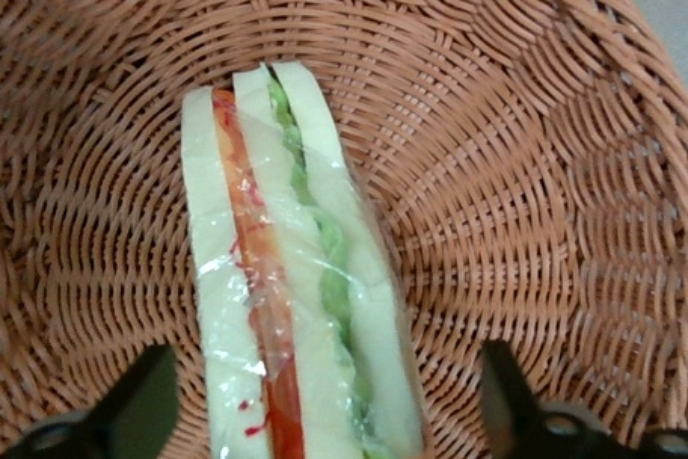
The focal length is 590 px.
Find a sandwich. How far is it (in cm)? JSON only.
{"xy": [294, 322], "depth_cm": 14.4}
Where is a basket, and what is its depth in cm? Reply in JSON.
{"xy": [565, 95], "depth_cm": 20.9}
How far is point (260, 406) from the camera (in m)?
0.138
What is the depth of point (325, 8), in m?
0.219
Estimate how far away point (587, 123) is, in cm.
20.6
